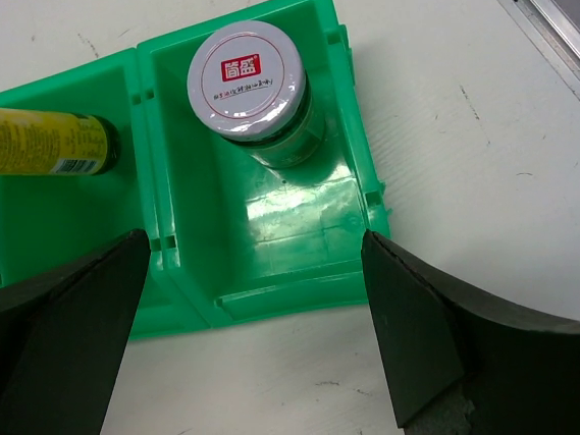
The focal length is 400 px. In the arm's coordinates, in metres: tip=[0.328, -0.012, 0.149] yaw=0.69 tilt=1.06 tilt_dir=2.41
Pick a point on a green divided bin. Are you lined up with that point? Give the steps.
Green divided bin: at (254, 241)
Spot straight below the gripper: (314, 249)
Error right in the picture ≈ -0.043 m
Error up in the picture ≈ 0.006 m
Picture right, in the arm's axes = (cos(yaw), sin(yaw)) = (cos(0.69), sin(0.69)) = (0.771, 0.637)
Picture up, in the arm's axes = (-sin(yaw), cos(yaw)) = (-0.637, 0.771)
Move = error right × picture right + error up × picture up = -0.043 × (0.771, 0.637) + 0.006 × (-0.637, 0.771) = (-0.037, -0.023) m
New position = tip + move = (0.328, -0.012) + (-0.037, -0.023) = (0.291, -0.035) m
Distance to move = √((-0.037)² + (-0.023)²) = 0.044 m
Lined up (within 0.02 m)? 0.044 ≥ 0.02, so no
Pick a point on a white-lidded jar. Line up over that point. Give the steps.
White-lidded jar: at (249, 93)
Spot straight below the gripper: (314, 249)
Error right in the picture ≈ -0.015 m
Error up in the picture ≈ 0.075 m
Picture right, in the arm's axes = (cos(yaw), sin(yaw)) = (cos(0.69), sin(0.69)) = (0.771, 0.637)
Picture up, in the arm's axes = (-sin(yaw), cos(yaw)) = (-0.637, 0.771)
Move = error right × picture right + error up × picture up = -0.015 × (0.771, 0.637) + 0.075 × (-0.637, 0.771) = (-0.059, 0.048) m
New position = tip + move = (0.328, -0.012) + (-0.059, 0.048) = (0.269, 0.036) m
Distance to move = √((-0.059)² + 0.048²) = 0.076 m
Lined up already (within 0.02 m)? 0.076 ≥ 0.02, so no
